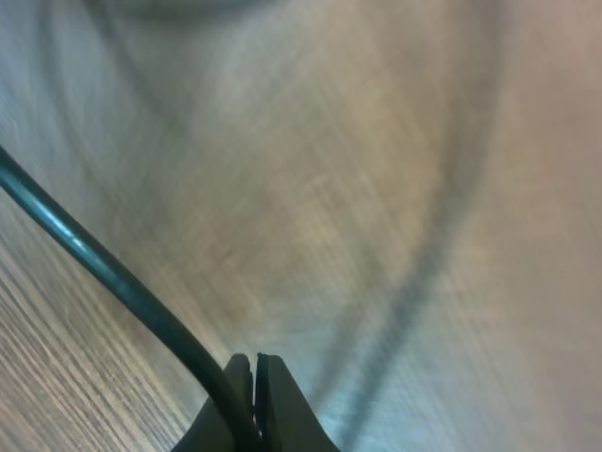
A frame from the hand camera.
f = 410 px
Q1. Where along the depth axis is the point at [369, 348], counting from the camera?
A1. Roughly 12 cm

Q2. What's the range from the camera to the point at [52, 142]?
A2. Roughly 9 cm

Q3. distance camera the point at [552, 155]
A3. Roughly 12 cm

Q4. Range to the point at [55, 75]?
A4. Roughly 9 cm

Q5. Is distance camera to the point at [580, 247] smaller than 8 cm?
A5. No

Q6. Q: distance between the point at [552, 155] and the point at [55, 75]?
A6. Roughly 14 cm

